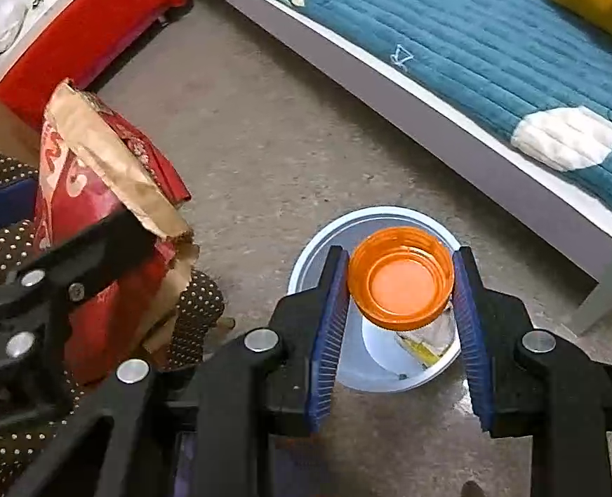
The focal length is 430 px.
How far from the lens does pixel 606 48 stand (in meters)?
0.33

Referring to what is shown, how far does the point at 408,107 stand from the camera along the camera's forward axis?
500mm

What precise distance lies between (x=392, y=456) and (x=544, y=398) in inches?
29.24

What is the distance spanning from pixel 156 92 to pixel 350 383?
117.5 centimetres

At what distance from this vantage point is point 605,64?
321 millimetres

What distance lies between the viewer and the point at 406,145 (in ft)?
2.94

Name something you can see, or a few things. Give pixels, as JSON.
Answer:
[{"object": "orange-lidded clear container", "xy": [400, 284]}]

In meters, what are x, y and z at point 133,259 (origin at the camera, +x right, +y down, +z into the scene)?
(-0.056, 0.006, 0.133)

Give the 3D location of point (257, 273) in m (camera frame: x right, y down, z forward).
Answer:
(-0.106, 0.056, 0.939)

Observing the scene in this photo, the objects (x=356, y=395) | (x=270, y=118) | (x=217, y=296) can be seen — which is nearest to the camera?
(x=217, y=296)

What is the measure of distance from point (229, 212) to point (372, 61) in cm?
60.7

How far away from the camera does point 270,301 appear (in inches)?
35.61

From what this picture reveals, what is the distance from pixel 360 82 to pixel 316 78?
526 millimetres

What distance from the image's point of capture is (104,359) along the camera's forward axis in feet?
0.46

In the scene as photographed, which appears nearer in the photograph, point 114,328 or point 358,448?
point 114,328

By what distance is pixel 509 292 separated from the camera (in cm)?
71.9

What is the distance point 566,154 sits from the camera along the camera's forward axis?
0.33 meters

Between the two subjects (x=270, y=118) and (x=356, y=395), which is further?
(x=270, y=118)
